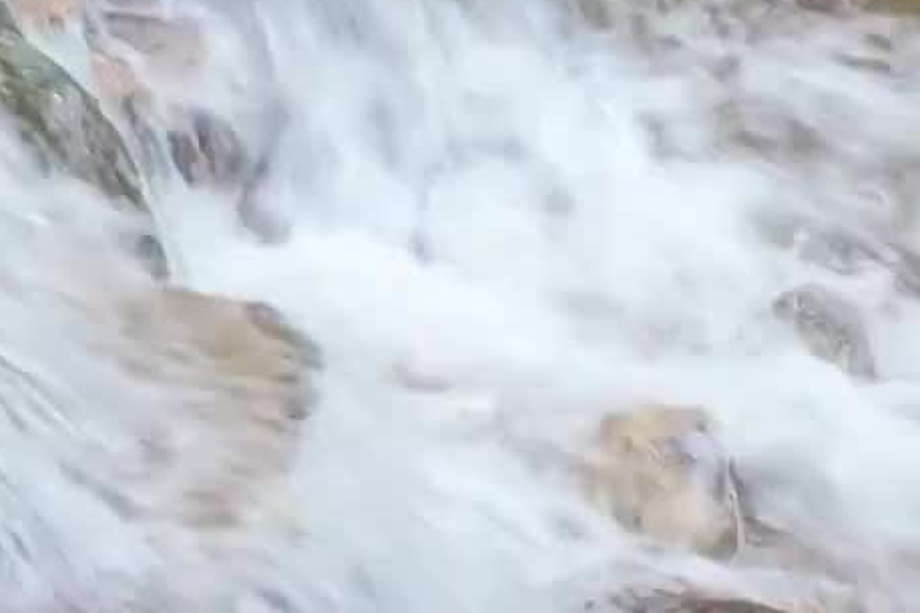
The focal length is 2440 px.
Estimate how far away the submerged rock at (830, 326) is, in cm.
575.0
